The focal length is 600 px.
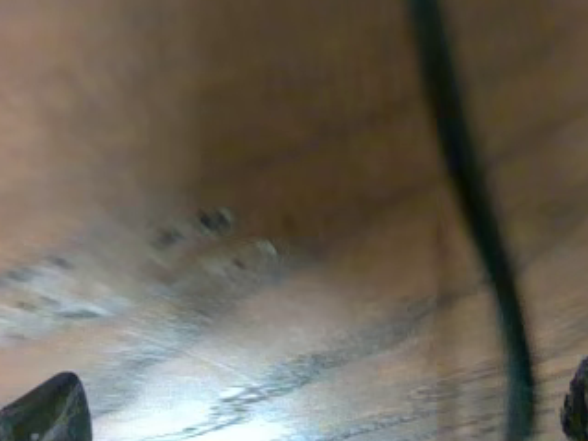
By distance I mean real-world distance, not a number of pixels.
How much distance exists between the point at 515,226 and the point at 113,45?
3.95 inches

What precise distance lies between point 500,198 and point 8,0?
4.76 inches

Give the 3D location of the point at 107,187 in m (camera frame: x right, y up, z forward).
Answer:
(-0.043, 0.008, 0.139)

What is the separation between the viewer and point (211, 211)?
138mm

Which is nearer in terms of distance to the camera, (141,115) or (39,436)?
(39,436)

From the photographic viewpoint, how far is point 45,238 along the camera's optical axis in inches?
5.53

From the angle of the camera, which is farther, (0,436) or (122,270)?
(122,270)

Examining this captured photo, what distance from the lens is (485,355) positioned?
0.138m

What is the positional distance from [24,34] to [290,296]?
8.5cm

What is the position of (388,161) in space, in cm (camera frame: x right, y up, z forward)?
(2.1, 1.3, 13.5)

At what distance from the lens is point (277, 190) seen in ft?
0.450

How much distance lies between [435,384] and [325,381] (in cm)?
2.6

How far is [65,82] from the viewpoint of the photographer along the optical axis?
13.8 cm

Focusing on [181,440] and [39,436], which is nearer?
[39,436]

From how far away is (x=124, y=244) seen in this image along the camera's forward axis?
0.140 m

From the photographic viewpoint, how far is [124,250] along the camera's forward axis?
0.459 feet

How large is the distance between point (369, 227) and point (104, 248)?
61 millimetres

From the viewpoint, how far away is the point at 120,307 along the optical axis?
141mm

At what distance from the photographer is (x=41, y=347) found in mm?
143

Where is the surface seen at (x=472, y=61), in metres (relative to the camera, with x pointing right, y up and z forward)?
(0.040, 0.036, 0.133)
